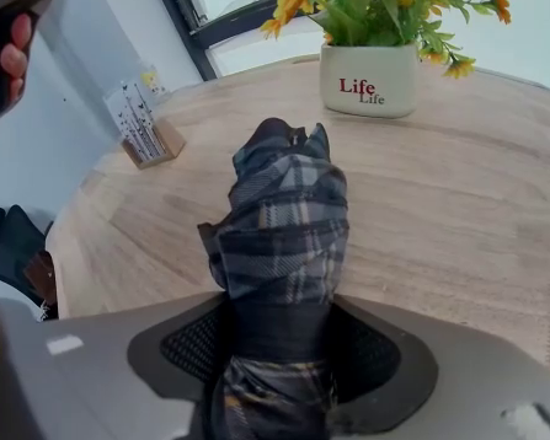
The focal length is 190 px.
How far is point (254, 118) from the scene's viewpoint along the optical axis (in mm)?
250

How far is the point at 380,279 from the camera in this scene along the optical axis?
0.329 feet

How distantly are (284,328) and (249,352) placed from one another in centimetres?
2.3

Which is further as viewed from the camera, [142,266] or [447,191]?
[142,266]

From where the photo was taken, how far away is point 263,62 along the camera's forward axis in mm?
666

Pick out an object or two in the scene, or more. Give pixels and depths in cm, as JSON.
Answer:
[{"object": "folded plaid umbrella", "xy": [284, 218], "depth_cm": 6.9}, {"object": "small card holder", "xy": [143, 125], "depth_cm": 23.3}]

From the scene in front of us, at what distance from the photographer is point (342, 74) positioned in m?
0.152

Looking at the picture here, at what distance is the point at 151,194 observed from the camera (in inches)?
9.12

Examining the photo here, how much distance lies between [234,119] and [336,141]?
0.594 feet

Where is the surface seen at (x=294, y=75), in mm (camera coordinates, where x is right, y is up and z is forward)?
(39, 294, 313)

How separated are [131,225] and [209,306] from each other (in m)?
0.212

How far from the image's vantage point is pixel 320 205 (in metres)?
0.073

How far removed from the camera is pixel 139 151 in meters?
0.267

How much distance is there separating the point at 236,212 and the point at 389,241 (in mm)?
97

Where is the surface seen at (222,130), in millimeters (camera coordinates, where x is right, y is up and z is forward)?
(-82, 136, 261)

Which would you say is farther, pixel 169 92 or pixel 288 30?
pixel 169 92

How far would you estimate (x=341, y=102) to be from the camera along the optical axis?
17.7cm
